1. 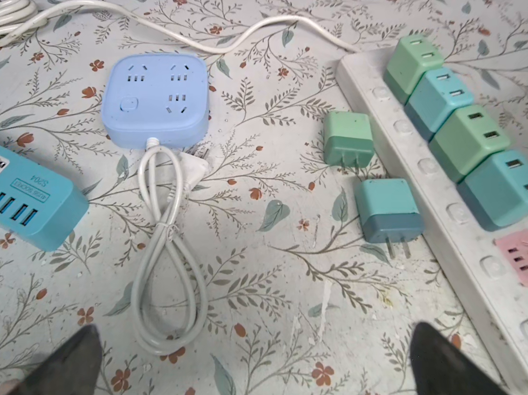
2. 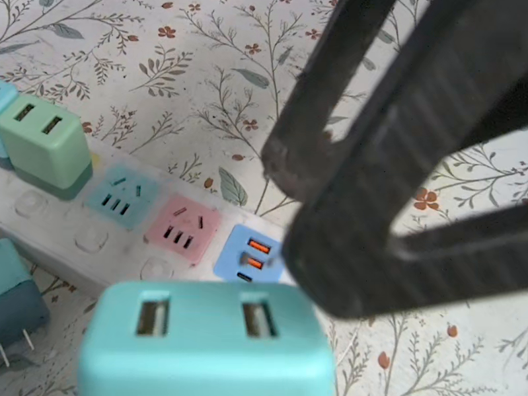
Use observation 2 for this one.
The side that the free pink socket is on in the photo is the left.
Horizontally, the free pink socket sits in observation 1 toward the right.
